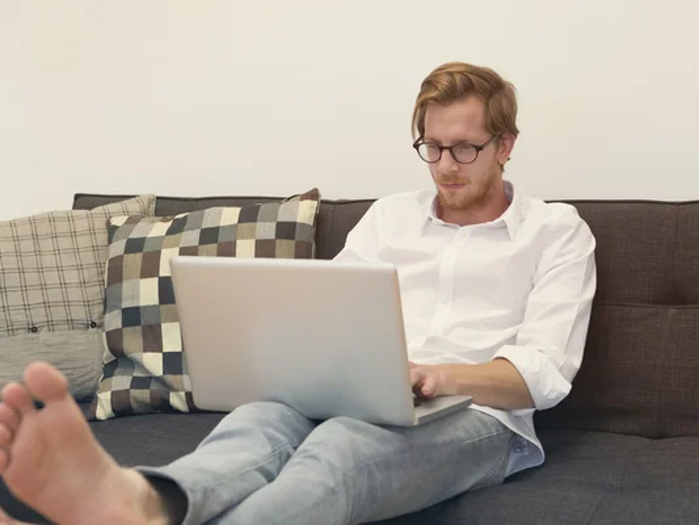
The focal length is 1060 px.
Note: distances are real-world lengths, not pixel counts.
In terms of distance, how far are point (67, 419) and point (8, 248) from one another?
1.25m

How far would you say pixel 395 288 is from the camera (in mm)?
1488

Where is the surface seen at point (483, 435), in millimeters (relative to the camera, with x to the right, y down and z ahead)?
(222, 287, 1766)

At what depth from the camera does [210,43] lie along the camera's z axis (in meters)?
2.94

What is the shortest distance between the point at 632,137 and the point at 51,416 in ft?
5.09

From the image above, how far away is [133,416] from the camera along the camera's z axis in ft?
7.43

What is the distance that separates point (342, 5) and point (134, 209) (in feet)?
2.45

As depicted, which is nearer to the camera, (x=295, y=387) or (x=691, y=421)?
(x=295, y=387)

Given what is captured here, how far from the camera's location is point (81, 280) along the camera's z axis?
2.45m

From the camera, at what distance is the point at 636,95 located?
7.76 feet

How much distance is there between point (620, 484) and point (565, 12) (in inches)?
45.7

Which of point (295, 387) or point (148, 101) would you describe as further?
point (148, 101)

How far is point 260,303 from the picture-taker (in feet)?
5.19

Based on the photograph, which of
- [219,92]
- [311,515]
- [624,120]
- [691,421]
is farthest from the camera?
[219,92]

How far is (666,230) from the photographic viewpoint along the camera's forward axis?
2.04 m

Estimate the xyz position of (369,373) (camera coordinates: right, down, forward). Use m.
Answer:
(0.03, 0.16, 1.56)

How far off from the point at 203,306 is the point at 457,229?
2.22ft

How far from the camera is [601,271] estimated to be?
209 cm

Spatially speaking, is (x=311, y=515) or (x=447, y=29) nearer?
(x=311, y=515)

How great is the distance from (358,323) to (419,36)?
1276 mm

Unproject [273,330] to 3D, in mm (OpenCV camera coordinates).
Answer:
(-114, 101, 1592)

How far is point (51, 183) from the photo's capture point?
3246 millimetres

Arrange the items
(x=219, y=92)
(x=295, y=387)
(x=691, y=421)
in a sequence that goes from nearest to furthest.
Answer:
(x=295, y=387)
(x=691, y=421)
(x=219, y=92)
